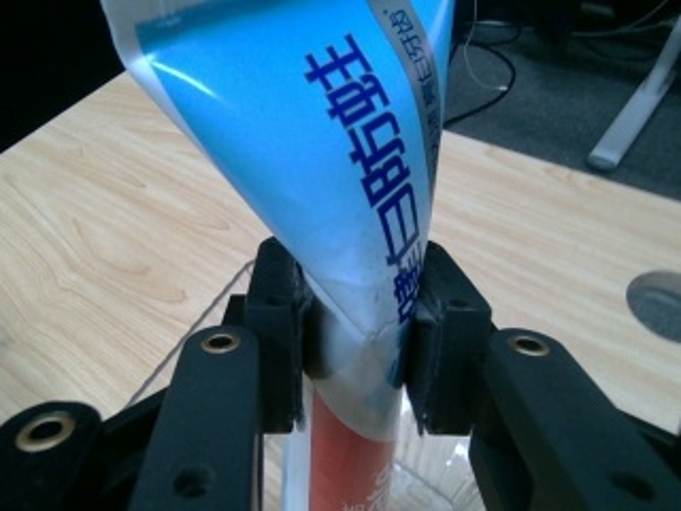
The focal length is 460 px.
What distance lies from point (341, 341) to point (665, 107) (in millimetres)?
1596

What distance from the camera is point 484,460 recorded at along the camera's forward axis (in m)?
0.073

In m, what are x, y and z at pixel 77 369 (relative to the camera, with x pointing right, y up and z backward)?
(-0.166, -0.072, -0.280)

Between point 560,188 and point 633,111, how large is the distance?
3.886 feet

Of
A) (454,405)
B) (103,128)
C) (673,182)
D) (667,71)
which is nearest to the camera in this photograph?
(454,405)

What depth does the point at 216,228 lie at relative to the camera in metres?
0.343

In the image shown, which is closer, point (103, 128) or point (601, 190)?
point (601, 190)

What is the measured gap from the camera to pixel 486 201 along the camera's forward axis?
0.336m

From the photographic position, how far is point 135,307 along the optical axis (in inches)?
11.98

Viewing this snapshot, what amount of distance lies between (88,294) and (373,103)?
314 mm

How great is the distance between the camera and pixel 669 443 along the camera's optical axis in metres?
0.066

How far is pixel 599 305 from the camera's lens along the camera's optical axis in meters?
0.279

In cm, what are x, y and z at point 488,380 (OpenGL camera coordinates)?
(2.3, -1.9, -7.4)

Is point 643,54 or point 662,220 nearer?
point 662,220

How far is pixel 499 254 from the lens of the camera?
1.007ft

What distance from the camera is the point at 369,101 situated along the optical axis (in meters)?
0.063

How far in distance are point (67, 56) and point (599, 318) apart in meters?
0.764
